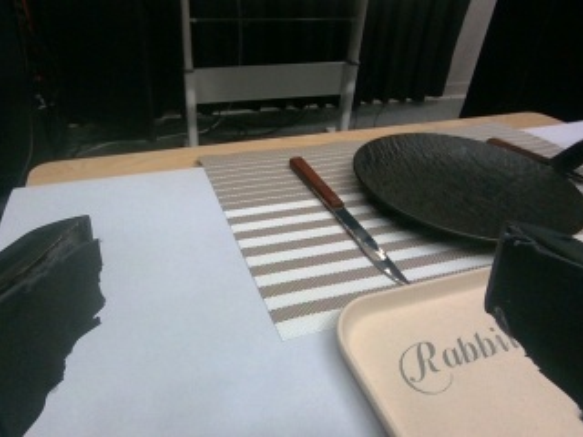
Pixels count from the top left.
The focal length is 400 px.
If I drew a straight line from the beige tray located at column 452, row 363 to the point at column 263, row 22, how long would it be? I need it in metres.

About 1.952 metres

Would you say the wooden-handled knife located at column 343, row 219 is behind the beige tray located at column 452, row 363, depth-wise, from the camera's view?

Yes

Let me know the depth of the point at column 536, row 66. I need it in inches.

About 55.4 inches

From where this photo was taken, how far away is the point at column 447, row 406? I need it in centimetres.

About 21.7 centimetres

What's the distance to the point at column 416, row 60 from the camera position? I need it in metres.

About 2.478 metres

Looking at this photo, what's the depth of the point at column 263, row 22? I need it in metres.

About 1.887 metres

